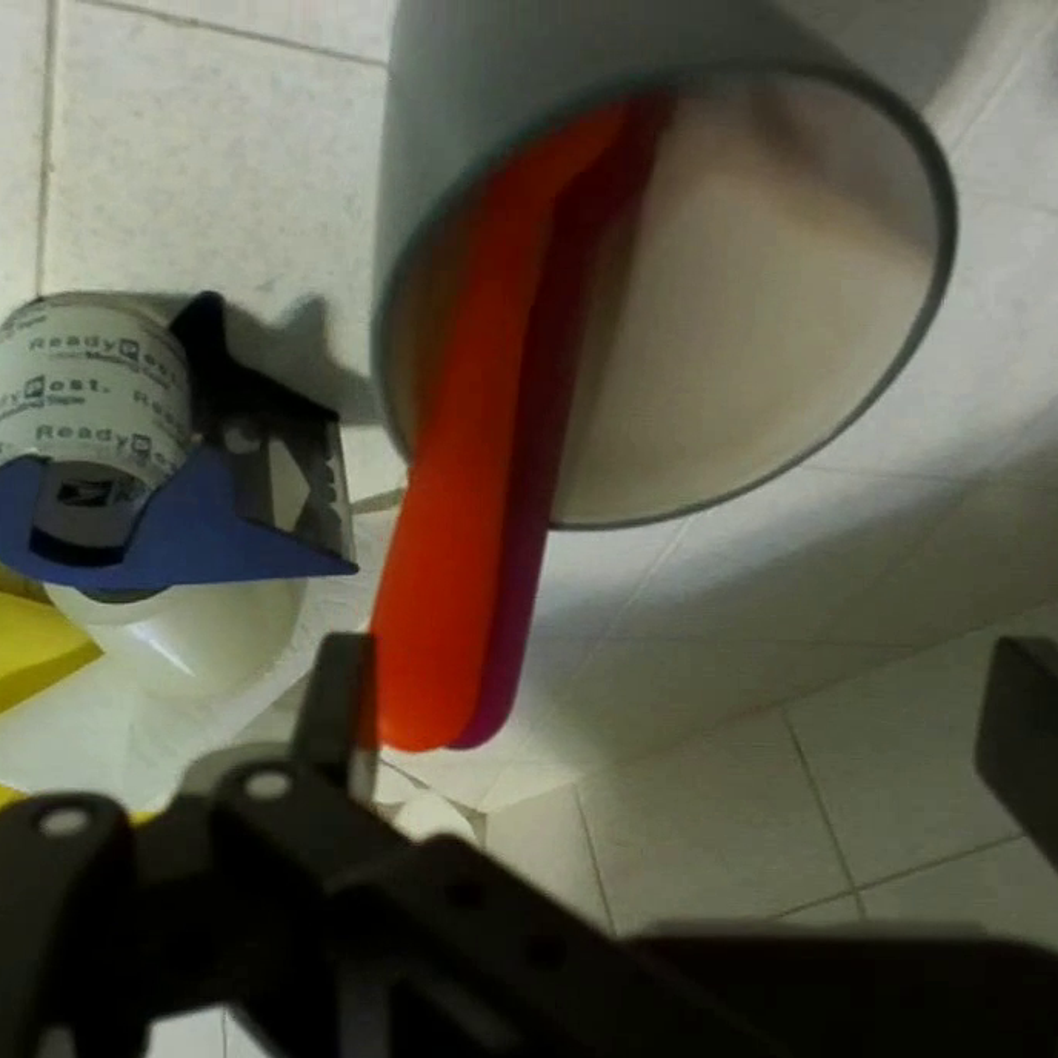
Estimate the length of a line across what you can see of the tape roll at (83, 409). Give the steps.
Actual size ≈ 7.1 cm
Opposite edges: (65, 582), (102, 294)
Size in the image = √((102 - 65)² + (582 - 294)²) = 290 px
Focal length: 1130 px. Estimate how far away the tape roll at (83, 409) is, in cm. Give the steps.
Distance = focal length × actual size / size in the image = 1130 × 7.1 / 290 = 27.7 cm
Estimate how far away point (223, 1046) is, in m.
0.587
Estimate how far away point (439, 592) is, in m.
0.191
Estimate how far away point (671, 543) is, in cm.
41.1
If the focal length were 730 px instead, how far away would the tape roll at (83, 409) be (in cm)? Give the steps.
Distance = focal length × actual size / size in the image = 730 × 7.1 / 290 = 17.9 cm
